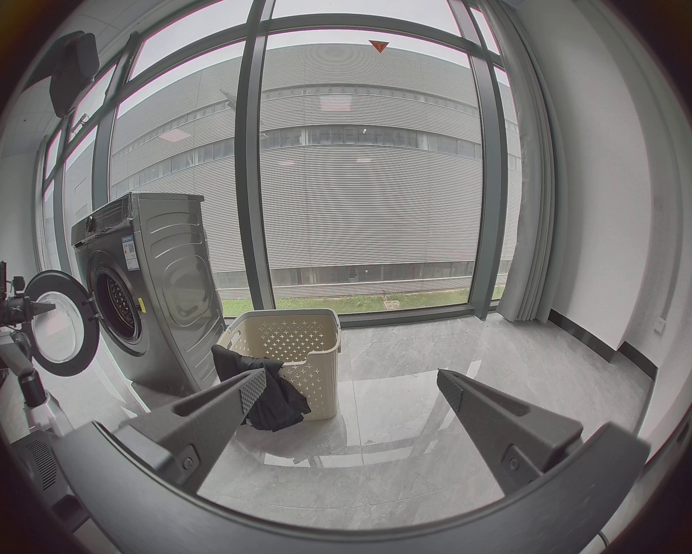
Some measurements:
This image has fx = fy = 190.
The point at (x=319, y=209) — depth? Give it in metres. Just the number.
1.015
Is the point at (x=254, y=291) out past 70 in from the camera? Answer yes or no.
no
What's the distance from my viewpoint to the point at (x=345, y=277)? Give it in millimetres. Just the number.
1156
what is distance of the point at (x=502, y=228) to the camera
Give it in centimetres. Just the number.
96.8
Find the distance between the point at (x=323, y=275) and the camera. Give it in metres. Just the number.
1.141
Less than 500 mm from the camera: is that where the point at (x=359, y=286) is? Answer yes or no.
no
